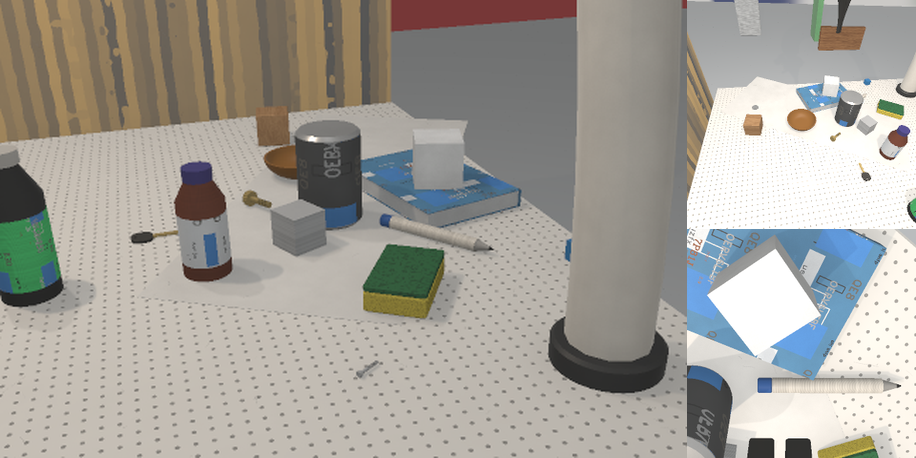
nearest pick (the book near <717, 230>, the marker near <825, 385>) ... the book
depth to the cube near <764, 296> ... 0.274 m
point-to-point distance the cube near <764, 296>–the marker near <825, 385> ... 0.140 m
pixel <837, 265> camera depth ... 0.326 m
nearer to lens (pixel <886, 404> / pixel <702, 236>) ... pixel <702, 236>
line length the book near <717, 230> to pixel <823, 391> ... 0.180 m
